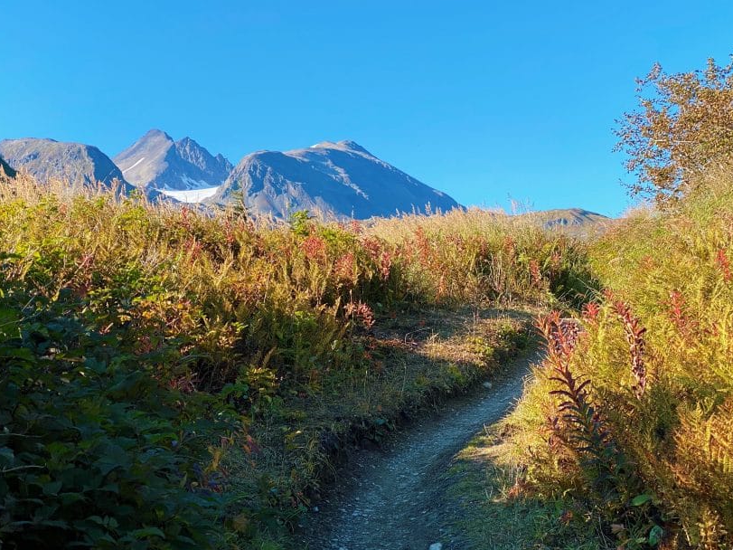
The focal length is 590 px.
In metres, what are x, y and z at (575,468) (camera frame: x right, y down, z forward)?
(1.35, 1.24, 3.74)

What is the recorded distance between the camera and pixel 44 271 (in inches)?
182

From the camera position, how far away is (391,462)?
6193 mm

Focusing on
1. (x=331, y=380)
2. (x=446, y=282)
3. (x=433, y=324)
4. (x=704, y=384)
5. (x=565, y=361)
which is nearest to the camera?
(x=704, y=384)

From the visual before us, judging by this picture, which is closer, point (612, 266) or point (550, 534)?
point (550, 534)

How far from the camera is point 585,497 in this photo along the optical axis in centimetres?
364

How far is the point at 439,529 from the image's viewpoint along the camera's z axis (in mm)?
4458

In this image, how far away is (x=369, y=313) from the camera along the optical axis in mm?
8857

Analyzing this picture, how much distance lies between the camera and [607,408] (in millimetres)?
3382

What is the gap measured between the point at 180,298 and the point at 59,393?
142 inches

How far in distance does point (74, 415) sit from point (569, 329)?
13.3 feet

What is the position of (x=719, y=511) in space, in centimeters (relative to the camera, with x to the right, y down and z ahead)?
(172, 115, 278)

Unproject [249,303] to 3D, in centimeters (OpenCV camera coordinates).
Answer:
(-141, 35, 723)

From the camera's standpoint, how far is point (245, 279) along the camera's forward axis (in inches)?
301

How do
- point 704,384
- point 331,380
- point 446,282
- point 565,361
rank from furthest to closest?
point 446,282 > point 331,380 > point 565,361 > point 704,384

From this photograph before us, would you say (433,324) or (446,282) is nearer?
(433,324)

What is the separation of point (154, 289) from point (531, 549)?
3.60 meters

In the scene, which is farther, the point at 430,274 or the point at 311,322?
the point at 430,274

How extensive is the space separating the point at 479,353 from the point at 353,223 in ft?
18.2

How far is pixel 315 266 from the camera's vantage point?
8631mm

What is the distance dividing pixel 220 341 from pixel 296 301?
1.69m

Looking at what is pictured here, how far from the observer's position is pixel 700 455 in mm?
2871

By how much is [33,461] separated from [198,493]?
111 centimetres
